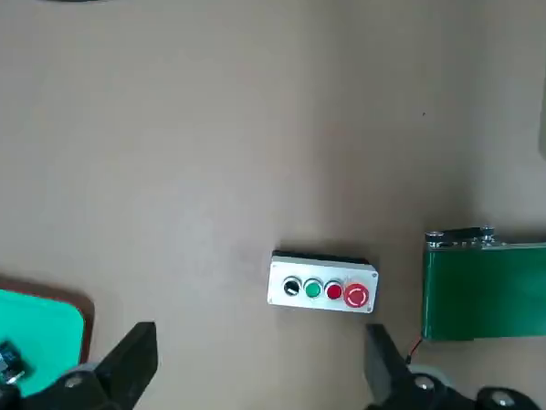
Q: How long would a straight line from the control box near [323, 283] to pixel [58, 277] be?
A: 462 millimetres
Q: What's the depth of pixel [463, 10] in this frame?
A: 556 millimetres
Q: Tell me the distance between the camera and pixel [147, 41].
A: 569 millimetres
Q: From where this photo was taken, how far away is the control box near [323, 283]?
A: 550 millimetres
Q: Depth to pixel [519, 261], please.
A: 546 millimetres
